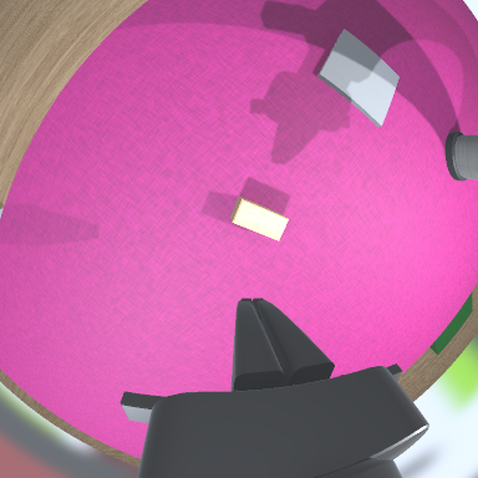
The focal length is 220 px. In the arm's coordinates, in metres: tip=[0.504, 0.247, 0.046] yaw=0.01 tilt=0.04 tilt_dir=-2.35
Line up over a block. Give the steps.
Block: at (258, 218)
Where the gripper would land: (234, 238)
Gap right in the image ≈ 0.021 m
Gap up in the image ≈ 0.032 m
Image right, in the arm's axes = (cos(yaw), sin(yaw)) = (cos(0.01), sin(0.01)) = (1.000, 0.010)
Image up, in the arm's axes = (-sin(yaw), cos(yaw)) = (-0.010, 1.000)
Move = gap right × image right + gap up × image up = 0.021 × (1.000, 0.010) + 0.032 × (-0.010, 1.000) = (0.021, 0.032) m
Target = tip + move = (0.504, 0.247) + (0.021, 0.032) = (0.525, 0.279) m
Length of the move = √(0.021² + 0.032²) = 0.038 m
Lined up before moving (within 0.02 m)? 0.038 ≥ 0.02, so no
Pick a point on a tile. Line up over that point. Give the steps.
Tile: at (360, 77)
Where the gripper would land: (234, 238)
Gap right in the image ≈ 0.164 m
Gap up in the image ≈ 0.220 m
Image right, in the arm's axes = (cos(yaw), sin(yaw)) = (cos(0.01), sin(0.01)) = (1.000, 0.010)
Image up, in the arm's axes = (-sin(yaw), cos(yaw)) = (-0.010, 1.000)
Move = gap right × image right + gap up × image up = 0.164 × (1.000, 0.010) + 0.220 × (-0.010, 1.000) = (0.162, 0.222) m
Target = tip + move = (0.504, 0.247) + (0.162, 0.222) = (0.666, 0.469) m
Length of the move = √(0.162² + 0.222²) = 0.275 m
Lined up before moving (within 0.02 m)? 0.275 ≥ 0.02, so no
